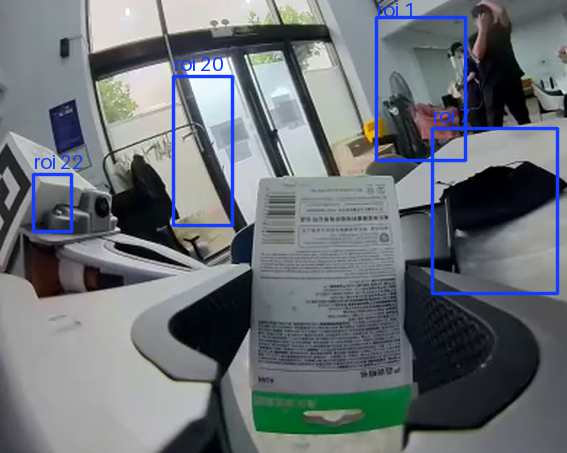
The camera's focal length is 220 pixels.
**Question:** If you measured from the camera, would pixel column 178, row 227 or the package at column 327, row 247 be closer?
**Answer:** the package at column 327, row 247

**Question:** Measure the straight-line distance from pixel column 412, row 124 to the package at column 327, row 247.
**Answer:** 3.29 meters

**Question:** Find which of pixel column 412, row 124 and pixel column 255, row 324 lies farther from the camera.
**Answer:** pixel column 412, row 124

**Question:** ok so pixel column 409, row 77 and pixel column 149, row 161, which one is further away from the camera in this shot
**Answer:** pixel column 409, row 77

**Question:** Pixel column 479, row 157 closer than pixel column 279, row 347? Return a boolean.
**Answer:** false

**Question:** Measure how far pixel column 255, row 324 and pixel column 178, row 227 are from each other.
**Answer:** 2.50 meters

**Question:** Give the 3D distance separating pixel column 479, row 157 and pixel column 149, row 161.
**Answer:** 2.57 meters

